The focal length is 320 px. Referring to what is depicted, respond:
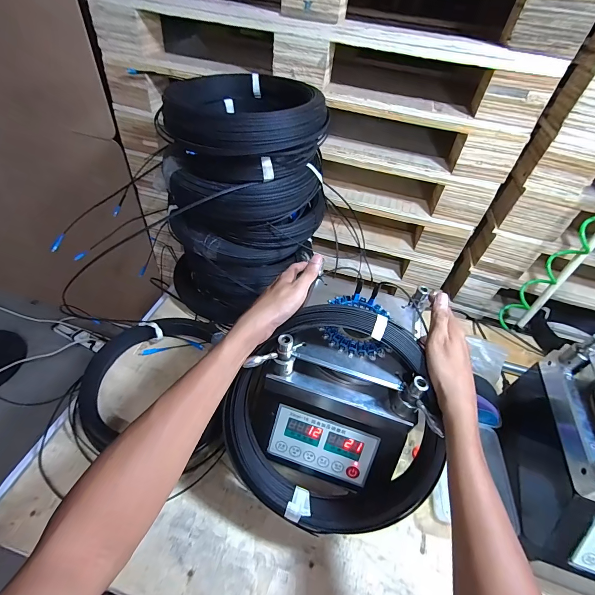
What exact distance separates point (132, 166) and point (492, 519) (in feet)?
3.885

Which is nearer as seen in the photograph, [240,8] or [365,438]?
[365,438]

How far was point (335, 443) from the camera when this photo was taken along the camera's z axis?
46.9cm

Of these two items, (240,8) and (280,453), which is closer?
(280,453)

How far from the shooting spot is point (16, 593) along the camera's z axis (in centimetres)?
22.0

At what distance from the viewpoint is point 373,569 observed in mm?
498

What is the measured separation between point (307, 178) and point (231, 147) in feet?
0.607

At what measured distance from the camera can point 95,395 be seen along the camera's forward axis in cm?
62.7

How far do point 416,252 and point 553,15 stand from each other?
1.766 ft

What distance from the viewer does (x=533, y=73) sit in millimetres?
615

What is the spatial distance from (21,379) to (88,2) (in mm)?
1442

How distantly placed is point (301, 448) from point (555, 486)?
1.497ft

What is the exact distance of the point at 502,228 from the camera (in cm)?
81.1

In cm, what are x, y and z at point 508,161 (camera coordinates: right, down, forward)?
(47.5, -30.6, 71.7)

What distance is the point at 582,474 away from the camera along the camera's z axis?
1.369 ft

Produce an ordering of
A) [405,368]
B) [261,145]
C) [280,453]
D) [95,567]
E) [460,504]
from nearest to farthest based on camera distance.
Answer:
[95,567] < [460,504] < [405,368] < [280,453] < [261,145]

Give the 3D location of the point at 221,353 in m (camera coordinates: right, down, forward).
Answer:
(-0.086, 0.063, 0.359)

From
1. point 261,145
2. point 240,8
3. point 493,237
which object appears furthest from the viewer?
point 493,237

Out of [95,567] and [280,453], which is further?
[280,453]

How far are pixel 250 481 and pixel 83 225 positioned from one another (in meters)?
1.129

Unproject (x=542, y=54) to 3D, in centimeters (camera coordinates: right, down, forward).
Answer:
(45.5, -45.2, 59.3)

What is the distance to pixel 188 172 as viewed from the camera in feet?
1.948

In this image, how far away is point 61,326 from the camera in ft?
5.420
